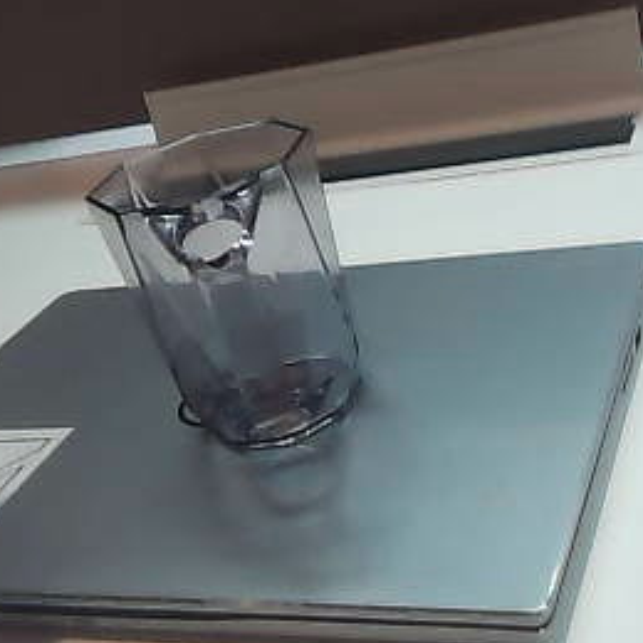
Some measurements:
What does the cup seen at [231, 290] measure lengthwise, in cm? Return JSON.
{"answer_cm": 12.5}
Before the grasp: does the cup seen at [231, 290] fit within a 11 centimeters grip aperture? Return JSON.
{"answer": true}
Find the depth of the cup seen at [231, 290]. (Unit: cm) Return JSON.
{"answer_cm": 38.2}
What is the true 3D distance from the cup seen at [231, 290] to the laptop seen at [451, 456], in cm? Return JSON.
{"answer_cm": 9.4}
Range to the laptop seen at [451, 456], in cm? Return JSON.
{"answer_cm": 38.5}
